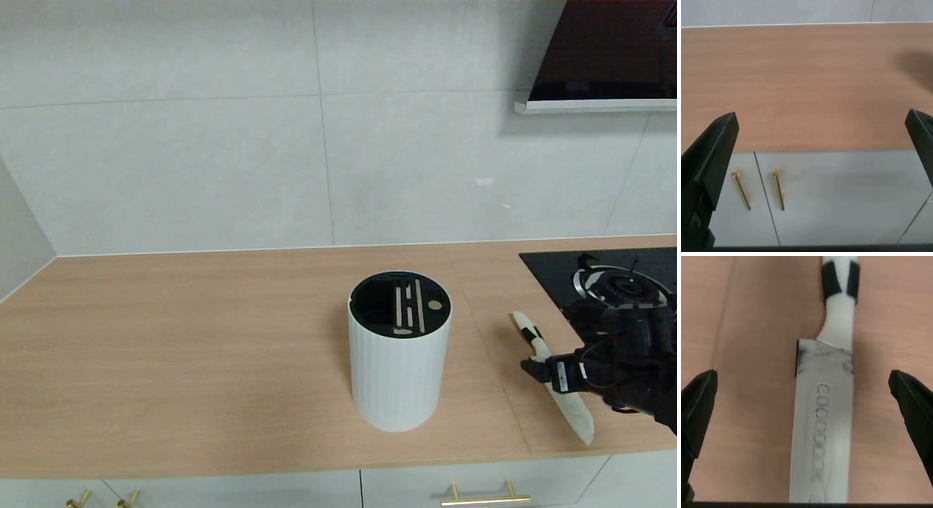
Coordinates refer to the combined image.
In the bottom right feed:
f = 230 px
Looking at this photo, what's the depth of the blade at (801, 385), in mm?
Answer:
187 mm.
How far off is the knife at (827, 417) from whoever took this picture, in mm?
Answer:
181 mm.
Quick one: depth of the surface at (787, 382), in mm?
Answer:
197 mm.
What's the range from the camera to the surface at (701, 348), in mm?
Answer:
198 mm.
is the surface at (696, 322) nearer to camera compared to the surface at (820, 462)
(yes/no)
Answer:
No.
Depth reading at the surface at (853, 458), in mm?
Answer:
188 mm.
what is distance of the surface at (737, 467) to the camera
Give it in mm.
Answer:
178 mm.
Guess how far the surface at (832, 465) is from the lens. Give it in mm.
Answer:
173 mm.
